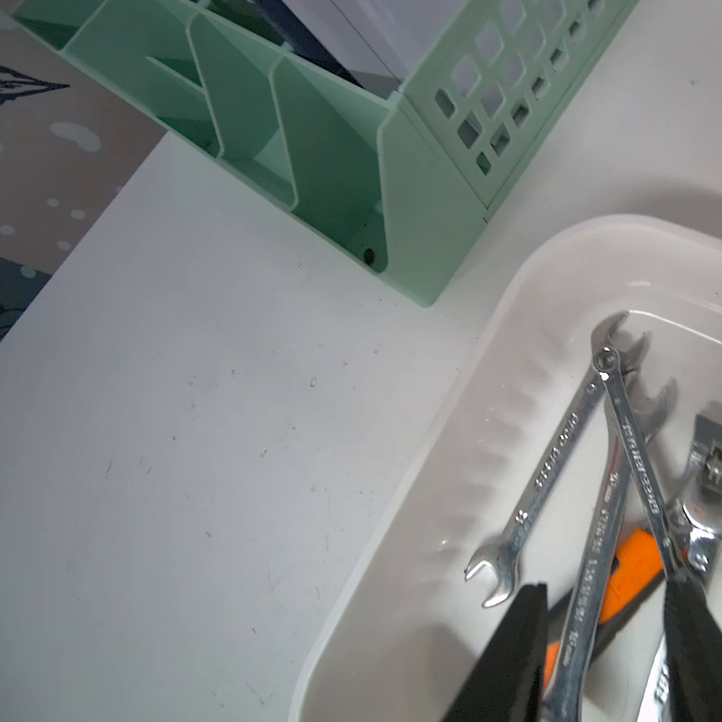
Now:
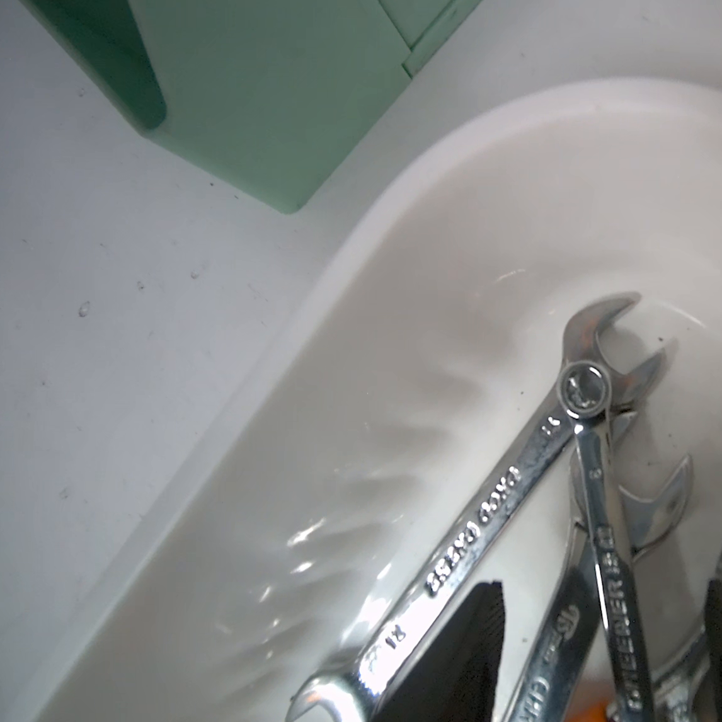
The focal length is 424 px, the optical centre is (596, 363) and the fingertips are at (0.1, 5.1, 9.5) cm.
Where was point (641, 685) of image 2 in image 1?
[656, 500]
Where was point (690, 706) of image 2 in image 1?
[686, 512]
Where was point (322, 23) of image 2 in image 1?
[449, 207]
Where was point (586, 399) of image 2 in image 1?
[608, 367]
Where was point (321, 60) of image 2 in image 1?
[448, 224]
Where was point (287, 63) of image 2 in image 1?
[434, 229]
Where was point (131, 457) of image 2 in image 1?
[353, 457]
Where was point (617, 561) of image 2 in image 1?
[635, 442]
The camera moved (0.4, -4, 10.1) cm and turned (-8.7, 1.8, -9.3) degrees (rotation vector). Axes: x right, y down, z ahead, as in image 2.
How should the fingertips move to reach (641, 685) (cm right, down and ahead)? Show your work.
Match in image 1: (656, 500)
Lens distortion: small
Corrected for the turn = (656, 500) rotated by (8.7, -1.8, 9.3) degrees = (624, 438)
Parallax in y = 438 - 685 = -247 px
Pixels from centre = 438 - 363 = 75 px
Depth = (focal length · move down - pixels from centre · move ahead) / parallax = (424 · (-4) - 75 · 10.1) / (-247) = (-1696 - 757.5) / (-247) = -2453.5 / (-247) = 9.9 cm
Right of the camera ≈ 1.0 cm
Down from the camera ≈ 7.1 cm
Offset = (right, down, depth) - fingertips = (1.0, 7.1, 9.9) - (0.1, 5.1, 9.5) = (0.9, 2.0, 0.4) cm
Between the fingers? no
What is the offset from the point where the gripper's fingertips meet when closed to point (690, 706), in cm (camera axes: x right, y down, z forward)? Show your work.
Match in image 1: (686, 512)
Lens distortion: small
Corrected for the turn = (686, 512) rotated by (8.7, -1.8, 9.3) degrees = (650, 453)
Parallax in y = 453 - 706 = -253 px
Pixels from centre = 453 - 363 = 90 px
Depth = (focal length · move down - pixels from centre · move ahead) / parallax = (424 · (-4) - 90 · 10.1) / (-253) = (-1696 - 909) / (-253) = -2605 / (-253) = 10.3 cm
Right of the camera ≈ 2.3 cm
Down from the camera ≈ 7.8 cm
Offset = (right, down, depth) - fingertips = (2.3, 7.8, 10.3) - (0.1, 5.1, 9.5) = (2.2, 2.7, 0.8) cm
Between the fingers? no
